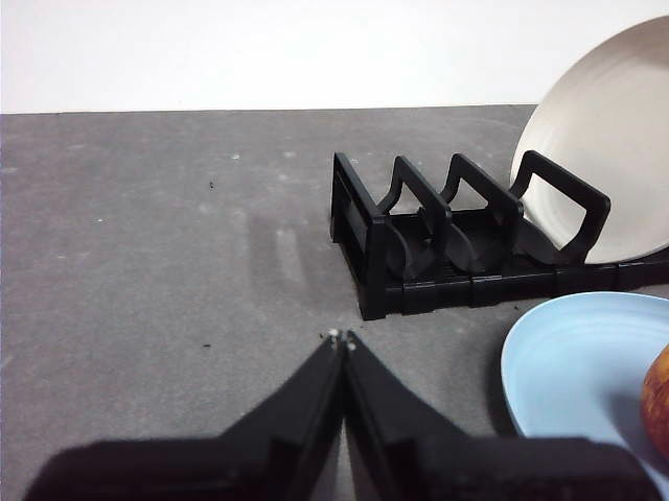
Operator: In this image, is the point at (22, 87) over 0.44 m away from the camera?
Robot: yes
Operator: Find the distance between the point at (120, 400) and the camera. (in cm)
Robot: about 26 cm
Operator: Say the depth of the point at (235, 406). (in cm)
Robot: about 26 cm
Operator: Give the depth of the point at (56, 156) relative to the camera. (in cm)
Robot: about 54 cm
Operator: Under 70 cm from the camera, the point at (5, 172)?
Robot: yes
